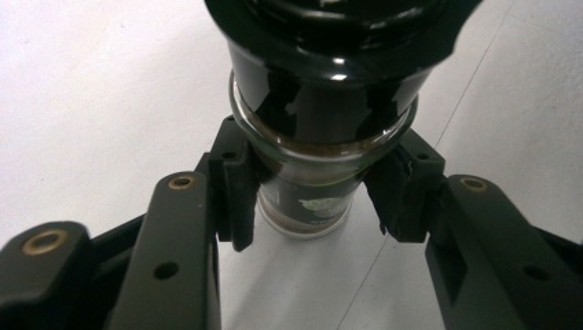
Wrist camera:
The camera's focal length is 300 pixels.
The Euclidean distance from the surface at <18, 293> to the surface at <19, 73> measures 19.4 centimeters.
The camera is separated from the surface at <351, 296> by 12.0 centimeters.
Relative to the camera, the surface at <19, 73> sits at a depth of 16.6 centimeters.
